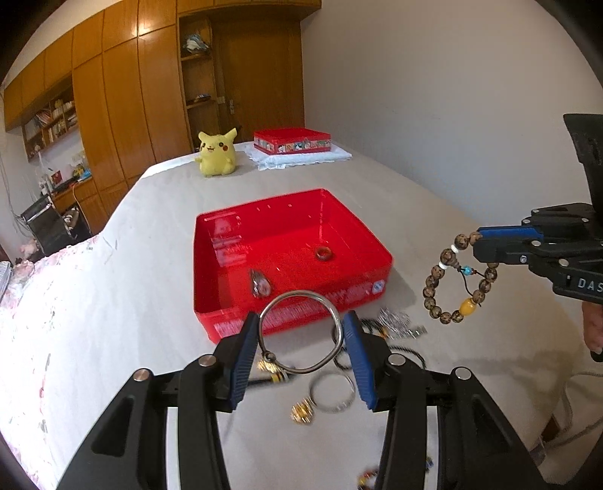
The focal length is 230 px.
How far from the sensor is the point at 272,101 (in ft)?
7.444

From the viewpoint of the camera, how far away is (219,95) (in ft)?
6.376

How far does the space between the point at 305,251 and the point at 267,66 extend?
2.687 m

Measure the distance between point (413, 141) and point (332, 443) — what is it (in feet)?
4.731

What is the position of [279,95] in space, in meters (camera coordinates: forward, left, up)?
(2.247, 0.262, 1.894)

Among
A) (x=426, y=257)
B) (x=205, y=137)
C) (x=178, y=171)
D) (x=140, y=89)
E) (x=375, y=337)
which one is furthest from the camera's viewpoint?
(x=140, y=89)

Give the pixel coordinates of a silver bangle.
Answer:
[301, 331]

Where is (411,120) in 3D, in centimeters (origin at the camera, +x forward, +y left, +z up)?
(107.8, -64.3, 80.3)

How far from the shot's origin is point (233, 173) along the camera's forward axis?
2.354 ft

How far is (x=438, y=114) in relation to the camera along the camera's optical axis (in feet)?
2.889

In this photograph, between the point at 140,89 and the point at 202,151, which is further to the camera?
the point at 140,89

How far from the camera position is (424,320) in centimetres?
27.7

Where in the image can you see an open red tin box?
(210, 259)

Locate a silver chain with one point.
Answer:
[395, 322]

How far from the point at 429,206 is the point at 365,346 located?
55.9 centimetres

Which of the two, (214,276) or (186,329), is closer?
(186,329)

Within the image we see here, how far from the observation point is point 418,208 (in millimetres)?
512

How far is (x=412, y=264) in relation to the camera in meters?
0.362

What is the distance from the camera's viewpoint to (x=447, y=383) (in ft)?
0.204

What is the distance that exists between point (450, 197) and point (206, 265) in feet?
3.995

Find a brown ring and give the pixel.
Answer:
[324, 254]

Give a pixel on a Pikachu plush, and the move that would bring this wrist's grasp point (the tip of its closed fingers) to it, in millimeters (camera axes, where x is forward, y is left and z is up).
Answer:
(216, 153), offset (510, 268, 356)

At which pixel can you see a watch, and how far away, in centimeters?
(259, 282), 31.6 centimeters
